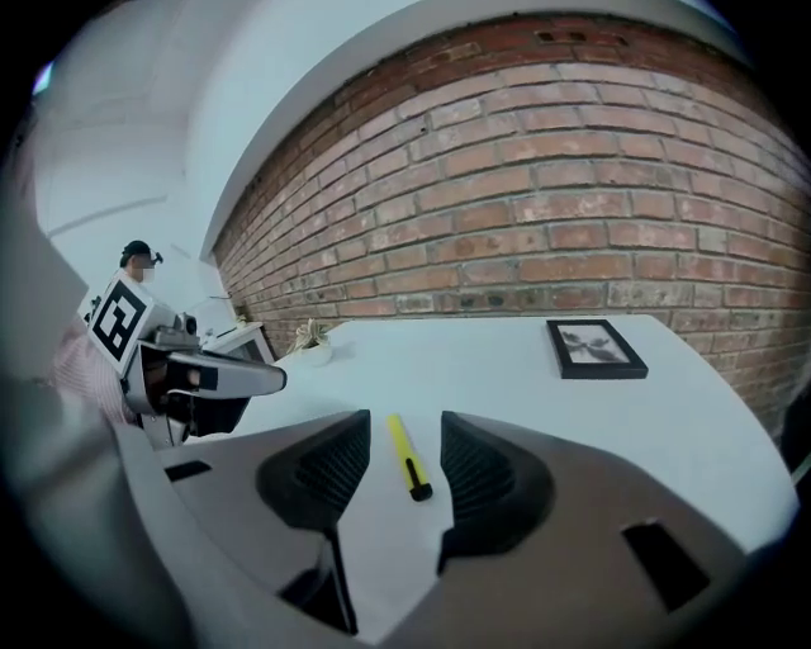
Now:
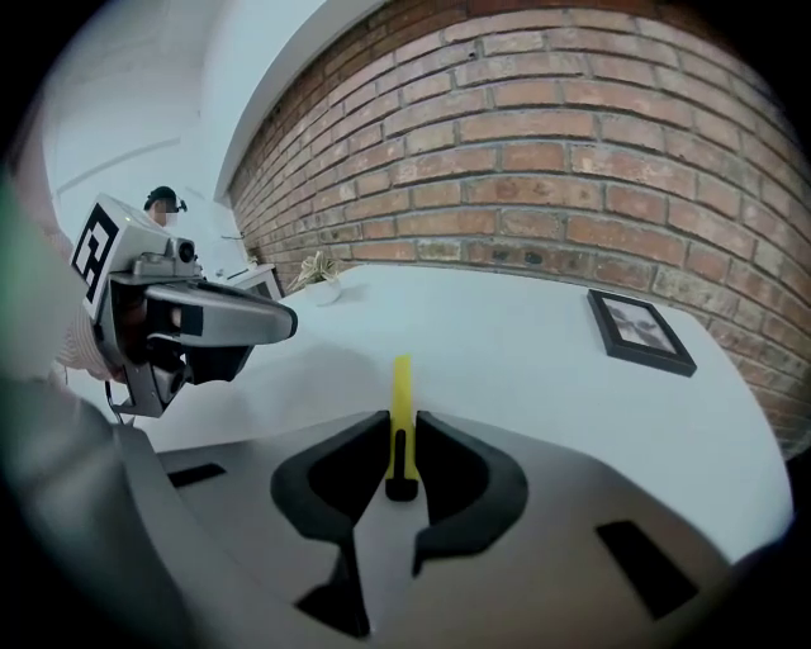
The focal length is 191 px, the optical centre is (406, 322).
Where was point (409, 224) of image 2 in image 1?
[387, 284]
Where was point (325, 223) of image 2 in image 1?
[310, 285]
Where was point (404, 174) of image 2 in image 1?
[377, 242]
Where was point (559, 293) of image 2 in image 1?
[519, 329]
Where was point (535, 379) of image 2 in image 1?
[497, 409]
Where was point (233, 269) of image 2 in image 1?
[223, 328]
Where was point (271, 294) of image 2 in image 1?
[261, 351]
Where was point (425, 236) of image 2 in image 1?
[401, 293]
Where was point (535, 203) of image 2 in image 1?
[489, 255]
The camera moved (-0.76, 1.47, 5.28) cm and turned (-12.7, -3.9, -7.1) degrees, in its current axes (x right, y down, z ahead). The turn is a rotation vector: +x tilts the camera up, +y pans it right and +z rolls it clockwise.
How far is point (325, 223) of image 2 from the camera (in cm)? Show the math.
Match in image 1: (310, 285)
Lens distortion: too large to triangulate
Depth: about 58.0 cm
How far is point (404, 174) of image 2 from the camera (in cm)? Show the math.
Match in image 1: (377, 242)
Lens distortion: too large to triangulate
Depth: about 35.9 cm
